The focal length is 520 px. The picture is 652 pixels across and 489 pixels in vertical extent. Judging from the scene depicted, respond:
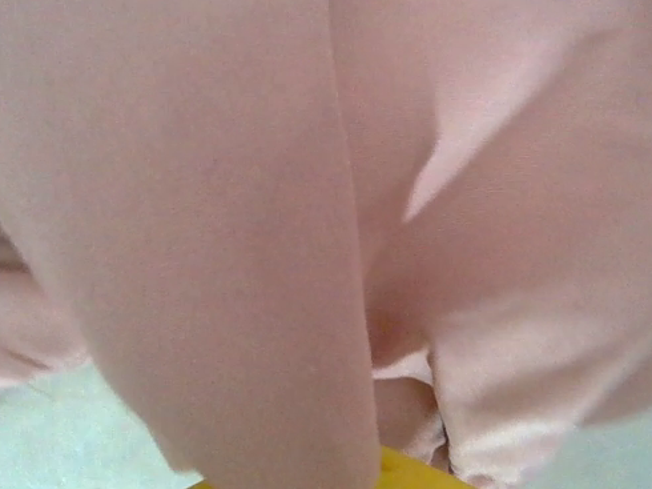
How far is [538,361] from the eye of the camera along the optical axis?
0.494 feet

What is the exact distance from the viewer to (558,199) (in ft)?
0.523

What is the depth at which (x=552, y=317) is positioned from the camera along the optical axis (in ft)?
0.502

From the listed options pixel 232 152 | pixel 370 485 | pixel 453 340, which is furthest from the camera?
pixel 453 340

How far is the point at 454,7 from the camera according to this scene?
0.526ft

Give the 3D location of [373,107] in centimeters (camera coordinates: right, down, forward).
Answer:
(1.4, -4.0, 15.6)

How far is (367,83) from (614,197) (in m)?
0.083

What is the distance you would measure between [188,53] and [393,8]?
65mm

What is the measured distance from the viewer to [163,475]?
0.514 feet

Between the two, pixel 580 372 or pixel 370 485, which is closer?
pixel 370 485

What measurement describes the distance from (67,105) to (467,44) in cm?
11.3

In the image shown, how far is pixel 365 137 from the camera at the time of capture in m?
0.154

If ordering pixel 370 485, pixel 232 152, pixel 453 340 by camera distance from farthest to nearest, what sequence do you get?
pixel 453 340 → pixel 232 152 → pixel 370 485

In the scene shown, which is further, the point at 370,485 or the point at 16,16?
the point at 16,16

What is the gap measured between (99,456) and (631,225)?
0.178 m

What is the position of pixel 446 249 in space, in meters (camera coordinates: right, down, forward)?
(0.036, 0.002, 0.155)

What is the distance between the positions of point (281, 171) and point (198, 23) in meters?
0.045

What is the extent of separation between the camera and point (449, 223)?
156 mm

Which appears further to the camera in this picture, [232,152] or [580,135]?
[580,135]

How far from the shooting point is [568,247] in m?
0.158

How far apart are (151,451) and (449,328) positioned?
98mm

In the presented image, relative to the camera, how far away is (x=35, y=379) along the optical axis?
0.158m

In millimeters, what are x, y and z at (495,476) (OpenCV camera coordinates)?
(51, 70, 155)
